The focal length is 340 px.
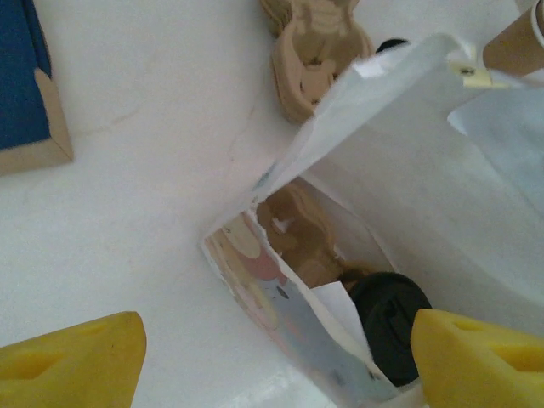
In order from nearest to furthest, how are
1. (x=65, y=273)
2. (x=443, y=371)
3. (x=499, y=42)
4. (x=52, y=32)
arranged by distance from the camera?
(x=443, y=371) → (x=65, y=273) → (x=52, y=32) → (x=499, y=42)

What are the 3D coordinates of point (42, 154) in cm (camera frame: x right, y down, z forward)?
(-18.9, -4.0, 27.1)

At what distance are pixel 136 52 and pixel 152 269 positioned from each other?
0.736ft

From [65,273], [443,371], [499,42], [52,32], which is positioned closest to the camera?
[443,371]

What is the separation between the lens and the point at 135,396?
293 millimetres

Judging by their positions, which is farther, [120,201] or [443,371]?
[120,201]

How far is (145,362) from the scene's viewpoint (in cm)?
30.0

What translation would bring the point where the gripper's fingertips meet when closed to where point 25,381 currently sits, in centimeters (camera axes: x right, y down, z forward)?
(-4.6, -0.3, -3.4)

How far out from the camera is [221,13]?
38.3 centimetres

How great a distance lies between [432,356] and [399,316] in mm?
189

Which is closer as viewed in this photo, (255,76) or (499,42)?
(255,76)

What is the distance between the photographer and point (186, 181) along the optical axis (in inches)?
13.36

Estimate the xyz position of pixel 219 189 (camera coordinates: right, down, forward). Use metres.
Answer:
(-0.055, -0.014, 0.348)

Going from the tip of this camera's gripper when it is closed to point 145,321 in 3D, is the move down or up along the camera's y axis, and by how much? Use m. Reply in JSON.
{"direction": "down", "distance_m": 0.074}

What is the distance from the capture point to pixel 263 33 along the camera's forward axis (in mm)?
396

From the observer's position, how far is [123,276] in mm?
307

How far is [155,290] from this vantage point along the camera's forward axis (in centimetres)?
31.3

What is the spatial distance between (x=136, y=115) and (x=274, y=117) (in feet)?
0.484

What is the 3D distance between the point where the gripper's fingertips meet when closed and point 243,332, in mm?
257

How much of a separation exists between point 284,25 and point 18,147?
26.4 cm

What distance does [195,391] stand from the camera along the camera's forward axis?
0.309m

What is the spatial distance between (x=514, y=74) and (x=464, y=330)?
0.536m

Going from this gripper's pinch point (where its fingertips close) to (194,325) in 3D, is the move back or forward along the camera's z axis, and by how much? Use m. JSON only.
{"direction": "forward", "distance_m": 0.225}

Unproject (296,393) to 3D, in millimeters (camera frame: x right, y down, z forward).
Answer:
(24, 192, 336)

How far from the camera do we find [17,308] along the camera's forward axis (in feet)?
0.914

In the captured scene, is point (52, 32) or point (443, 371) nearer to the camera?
point (443, 371)
